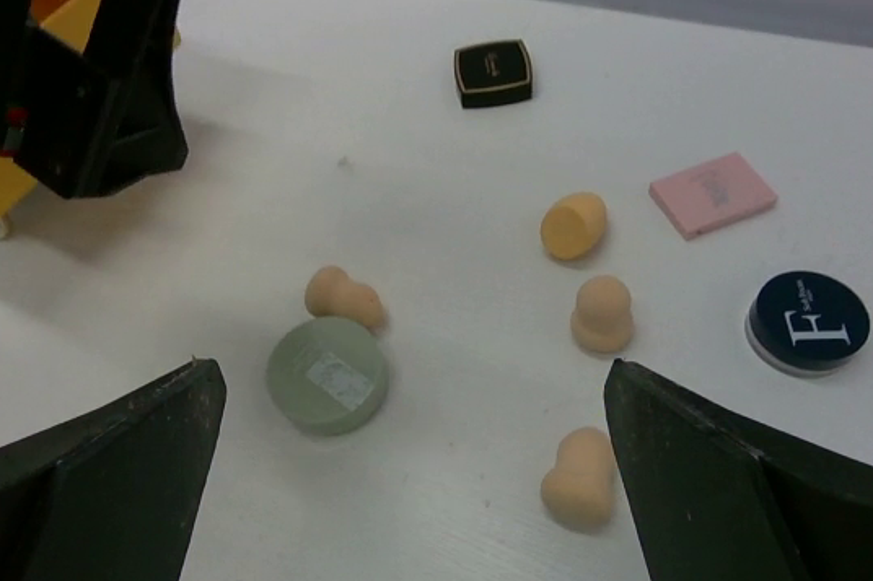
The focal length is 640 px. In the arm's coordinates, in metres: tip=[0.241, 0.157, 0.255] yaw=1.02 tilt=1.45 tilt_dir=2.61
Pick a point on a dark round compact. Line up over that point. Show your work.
Dark round compact: at (808, 323)
Going straight down, the gripper lands at: (481, 573)
Offset right in the image ≈ 0.205 m
Offset up in the image ≈ 0.131 m
Image right, in the arm's axes = (cos(yaw), sin(yaw)) = (cos(1.02), sin(1.02)) = (0.523, 0.852)
Image up, in the arm's axes = (-sin(yaw), cos(yaw)) = (-0.852, 0.523)
Move = offset right × image right + offset up × image up = 0.205 × (0.523, 0.852) + 0.131 × (-0.852, 0.523) = (-0.004, 0.243) m
New position = tip + move = (0.241, 0.157) + (-0.004, 0.243) = (0.237, 0.400) m
Distance to move = √((-0.004)² + 0.243²) = 0.243 m
Already lined up (within 0.02 m)? 0.243 ≥ 0.02, so no
